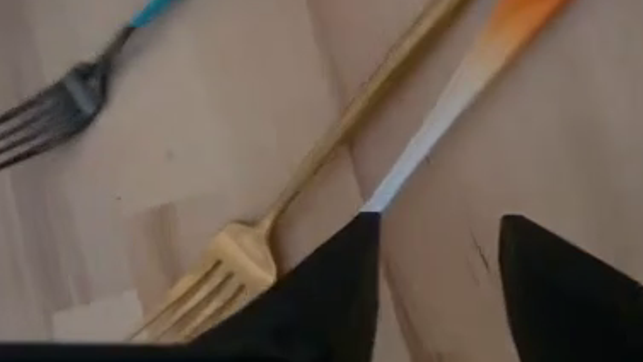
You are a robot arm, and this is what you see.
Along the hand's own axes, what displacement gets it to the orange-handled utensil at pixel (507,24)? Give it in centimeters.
Right: 2.1 cm / up: 3.4 cm / forward: 6.6 cm.
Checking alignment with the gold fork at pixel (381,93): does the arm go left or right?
Left.
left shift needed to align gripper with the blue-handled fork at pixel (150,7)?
Yes.
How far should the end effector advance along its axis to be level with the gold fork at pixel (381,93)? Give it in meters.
0.075 m.
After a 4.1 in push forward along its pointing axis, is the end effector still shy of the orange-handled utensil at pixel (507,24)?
No.
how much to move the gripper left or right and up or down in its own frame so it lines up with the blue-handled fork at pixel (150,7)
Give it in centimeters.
Left: 9.8 cm / up: 3.6 cm.
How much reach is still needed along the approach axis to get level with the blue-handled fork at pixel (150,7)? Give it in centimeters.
10.3 cm.
